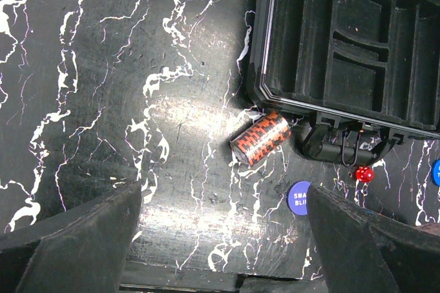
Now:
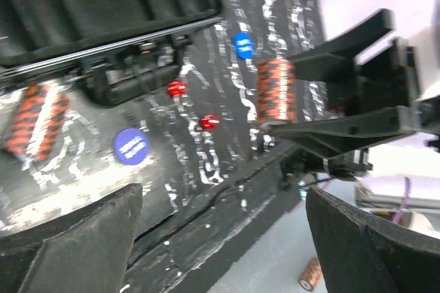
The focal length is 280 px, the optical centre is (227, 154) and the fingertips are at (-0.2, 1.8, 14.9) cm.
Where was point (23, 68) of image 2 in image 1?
[283, 99]
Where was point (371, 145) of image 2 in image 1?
out of view
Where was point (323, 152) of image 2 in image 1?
out of view
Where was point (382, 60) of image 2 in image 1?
out of view
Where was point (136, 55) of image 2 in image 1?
[350, 130]
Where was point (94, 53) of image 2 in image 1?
[330, 113]
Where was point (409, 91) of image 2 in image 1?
out of view
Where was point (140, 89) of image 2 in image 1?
[337, 157]
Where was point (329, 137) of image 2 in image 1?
out of view
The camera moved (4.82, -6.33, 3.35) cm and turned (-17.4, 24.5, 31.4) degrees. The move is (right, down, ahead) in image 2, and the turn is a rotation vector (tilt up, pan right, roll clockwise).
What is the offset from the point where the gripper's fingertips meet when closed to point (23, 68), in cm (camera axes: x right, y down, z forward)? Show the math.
Match in image 1: (283, 99)
Lens distortion: small
Without the rotation = (283, 99) rotated by (17.4, -24.5, -31.4) degrees = (96, 11)
Shift in x = 96 − 23 = 73 px
Pixels from centre = 96 − 227 = -131 px
Depth = (focal length × move right − pixels from centre × move ahead) ÷ shift = (280 × 4.82 − (-131) × 3.35) ÷ 73 = (1349.6 − (-438.85)) ÷ 73 = 1788.45 ÷ 73 = 24.5 cm
Right of the camera ≈ -18.1 cm
Down from the camera ≈ -7.7 cm
Offset = (right, down, depth) − fingertips = (-18.1, -7.7, 24.5) − (-0.2, 1.8, 14.9) = (-17.9, -9.5, 9.6) cm
Between the fingers? no
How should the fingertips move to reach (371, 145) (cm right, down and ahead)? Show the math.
Match in image 1: out of view, so can't triangulate
Depth ≈ 25.7 cm
Right of the camera ≈ 13.4 cm
Down from the camera ≈ -0.8 cm
Offset = (right, down, depth) − fingertips = (13.4, -0.8, 25.7) − (-0.2, 1.8, 14.9) = (13.6, -2.6, 10.8) cm
Between the fingers? no
